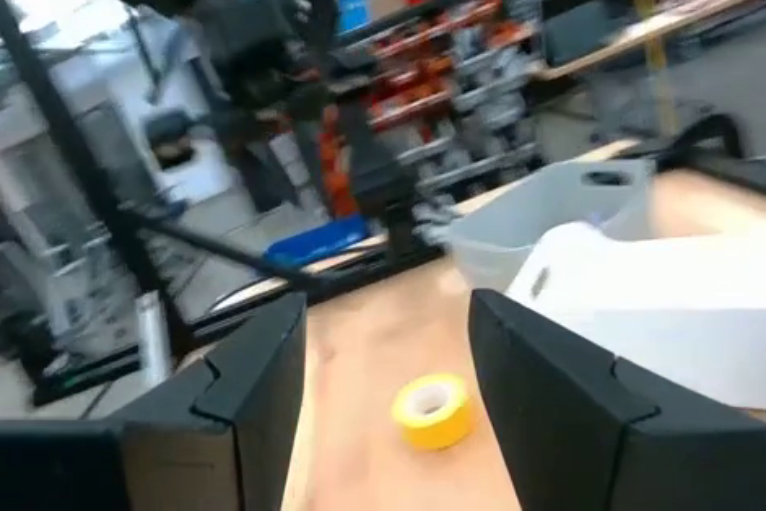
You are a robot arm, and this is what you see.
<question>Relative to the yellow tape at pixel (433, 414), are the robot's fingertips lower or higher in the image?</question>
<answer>higher</answer>
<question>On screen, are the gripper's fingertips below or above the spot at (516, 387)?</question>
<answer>above</answer>
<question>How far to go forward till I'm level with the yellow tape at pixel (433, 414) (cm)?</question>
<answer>23.5</answer>
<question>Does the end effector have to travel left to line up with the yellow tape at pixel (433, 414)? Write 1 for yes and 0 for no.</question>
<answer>0</answer>
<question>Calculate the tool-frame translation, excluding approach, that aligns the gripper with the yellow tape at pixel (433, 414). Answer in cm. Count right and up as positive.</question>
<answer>6.6, -23.0</answer>
